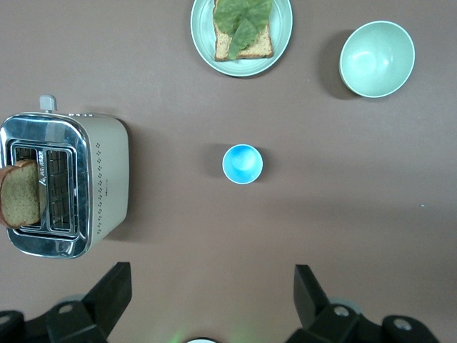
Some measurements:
Do you know how wide the sky-blue cup located at (241,161) is? No need to be exact. Tell me briefly.
It measures about 81 millimetres.
Estimate the real-world distance between the green bowl located at (376,58) and the sky-blue cup located at (241,161). No need to be exact. Tell me briefly.
Looks like 338 millimetres.
